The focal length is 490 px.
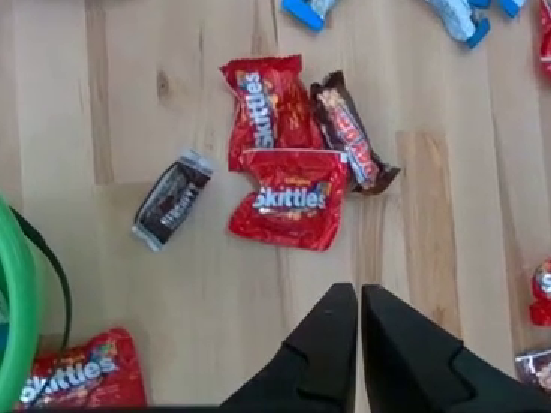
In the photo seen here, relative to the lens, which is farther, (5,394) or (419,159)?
(419,159)

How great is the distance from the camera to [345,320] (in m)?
0.083

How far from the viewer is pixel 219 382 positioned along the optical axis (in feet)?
1.107

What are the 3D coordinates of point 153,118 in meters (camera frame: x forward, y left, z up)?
(0.345, 0.083, 0.060)

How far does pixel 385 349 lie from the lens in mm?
79

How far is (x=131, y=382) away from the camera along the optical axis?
32.3 cm

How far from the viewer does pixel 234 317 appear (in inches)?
13.49

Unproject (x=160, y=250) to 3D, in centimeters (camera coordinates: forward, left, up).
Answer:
(33.8, 7.7, -3.0)

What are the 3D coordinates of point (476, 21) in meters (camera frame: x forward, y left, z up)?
(0.377, -0.161, 0.148)

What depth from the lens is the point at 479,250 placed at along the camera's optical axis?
1.236 ft

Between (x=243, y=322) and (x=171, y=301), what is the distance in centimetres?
5.2

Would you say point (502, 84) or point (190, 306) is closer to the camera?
point (190, 306)

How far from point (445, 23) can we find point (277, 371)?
1.264ft

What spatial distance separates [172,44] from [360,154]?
15.3 cm

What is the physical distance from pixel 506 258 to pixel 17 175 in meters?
0.364

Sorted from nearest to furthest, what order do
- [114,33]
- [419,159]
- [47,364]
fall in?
1. [47,364]
2. [114,33]
3. [419,159]

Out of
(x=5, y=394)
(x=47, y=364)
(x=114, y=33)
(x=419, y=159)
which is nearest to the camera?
(x=5, y=394)

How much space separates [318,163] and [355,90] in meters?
0.070

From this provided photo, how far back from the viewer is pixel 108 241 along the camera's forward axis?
33.3 centimetres

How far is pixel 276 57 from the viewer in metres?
0.351

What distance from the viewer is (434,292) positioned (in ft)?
1.208

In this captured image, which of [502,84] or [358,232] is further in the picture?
[502,84]

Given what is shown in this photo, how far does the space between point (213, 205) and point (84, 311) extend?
4.31 inches
